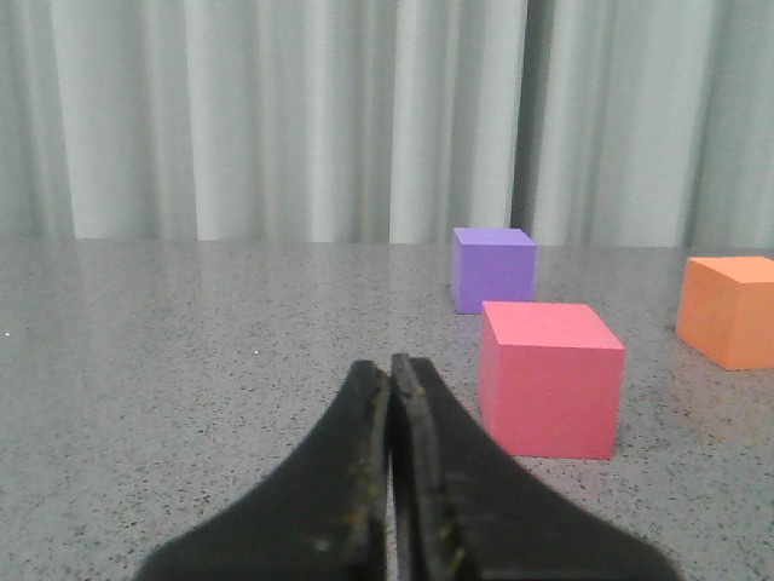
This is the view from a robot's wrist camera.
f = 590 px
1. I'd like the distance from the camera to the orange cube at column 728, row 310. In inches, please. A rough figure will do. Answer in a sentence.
In camera coordinates, the orange cube at column 728, row 310 has a depth of 16 inches.
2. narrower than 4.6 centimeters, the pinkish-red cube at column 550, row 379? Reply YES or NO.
NO
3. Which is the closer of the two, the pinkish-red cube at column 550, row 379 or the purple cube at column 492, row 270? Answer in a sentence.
Comparing the pinkish-red cube at column 550, row 379 and the purple cube at column 492, row 270, the smaller distance from the camera belongs to the pinkish-red cube.
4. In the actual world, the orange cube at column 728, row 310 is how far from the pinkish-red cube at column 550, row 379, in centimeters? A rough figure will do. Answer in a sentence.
The 3D distance between the orange cube at column 728, row 310 and the pinkish-red cube at column 550, row 379 comes to 18 centimeters.
